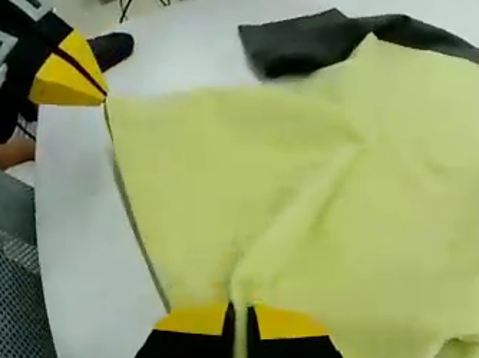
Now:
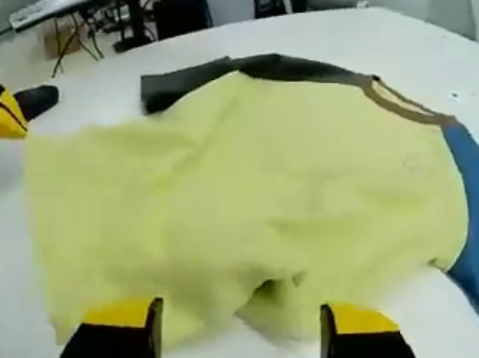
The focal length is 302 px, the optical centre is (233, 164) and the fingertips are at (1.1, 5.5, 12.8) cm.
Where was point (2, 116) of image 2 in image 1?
[62, 73]
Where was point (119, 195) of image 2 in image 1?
[249, 183]
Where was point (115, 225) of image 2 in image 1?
[246, 222]
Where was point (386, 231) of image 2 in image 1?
out of view
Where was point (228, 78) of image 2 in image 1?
[368, 41]
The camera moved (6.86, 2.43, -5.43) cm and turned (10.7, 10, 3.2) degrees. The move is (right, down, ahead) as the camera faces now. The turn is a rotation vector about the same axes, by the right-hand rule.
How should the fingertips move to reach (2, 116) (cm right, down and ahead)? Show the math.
Same point in image 1: (62, 73)
Lens distortion: too large to triangulate
Depth by eye ≈ 21.4 cm
Right of the camera ≈ -21.2 cm
Down from the camera ≈ -4.4 cm
Offset = (right, down, depth) - fingertips = (-21.2, -4.4, 21.4) - (1.1, 5.5, 12.8) = (-22.3, -9.9, 8.6) cm
Is that point where the fingertips would close? no
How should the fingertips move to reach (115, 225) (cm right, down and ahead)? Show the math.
Same point in image 1: (246, 222)
Lens distortion: too large to triangulate
Depth by eye ≈ 20.1 cm
Right of the camera ≈ -8.5 cm
Down from the camera ≈ 4.4 cm
Offset = (right, down, depth) - fingertips = (-8.5, 4.4, 20.1) - (1.1, 5.5, 12.8) = (-9.6, -1.1, 7.3) cm
Is that point where the fingertips would close? no
